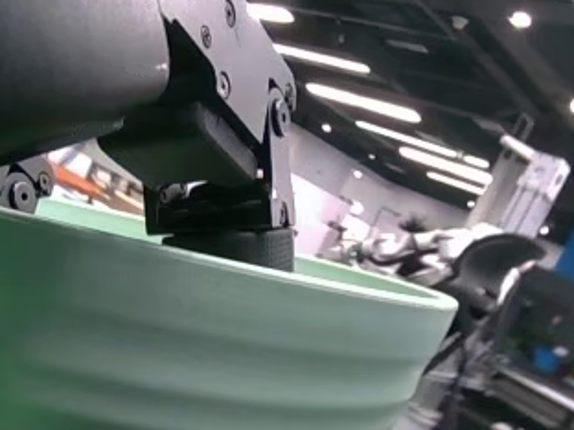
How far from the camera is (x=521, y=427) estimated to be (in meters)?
3.34

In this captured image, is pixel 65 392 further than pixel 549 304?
No

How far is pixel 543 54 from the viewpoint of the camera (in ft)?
15.54

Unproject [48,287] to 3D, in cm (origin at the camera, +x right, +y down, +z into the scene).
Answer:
(-3.1, 0.9, 9.3)

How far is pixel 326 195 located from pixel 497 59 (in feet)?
4.54

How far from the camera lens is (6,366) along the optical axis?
0.09 metres

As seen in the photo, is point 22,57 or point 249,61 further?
point 249,61

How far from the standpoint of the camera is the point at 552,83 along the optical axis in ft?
16.60

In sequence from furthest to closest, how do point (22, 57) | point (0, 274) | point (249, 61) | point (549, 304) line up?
point (549, 304) > point (249, 61) > point (0, 274) > point (22, 57)

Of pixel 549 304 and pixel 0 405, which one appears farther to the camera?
pixel 549 304

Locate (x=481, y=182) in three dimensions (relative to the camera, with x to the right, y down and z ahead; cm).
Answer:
(132.0, -20.6, 527.5)

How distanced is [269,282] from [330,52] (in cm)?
531.8

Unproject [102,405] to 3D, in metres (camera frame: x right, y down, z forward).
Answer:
(-0.026, 0.027, 0.098)

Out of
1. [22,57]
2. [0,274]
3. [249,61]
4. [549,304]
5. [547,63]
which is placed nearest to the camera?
[22,57]

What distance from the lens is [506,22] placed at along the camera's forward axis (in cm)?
456.5

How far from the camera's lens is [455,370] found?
8.745ft

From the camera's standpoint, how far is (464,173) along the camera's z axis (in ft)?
17.29

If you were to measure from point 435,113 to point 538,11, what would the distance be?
1.09 metres

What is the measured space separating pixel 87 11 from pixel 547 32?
4780 mm

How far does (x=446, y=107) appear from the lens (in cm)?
526.7

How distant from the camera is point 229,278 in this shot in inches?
3.94

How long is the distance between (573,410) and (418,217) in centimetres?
218.8
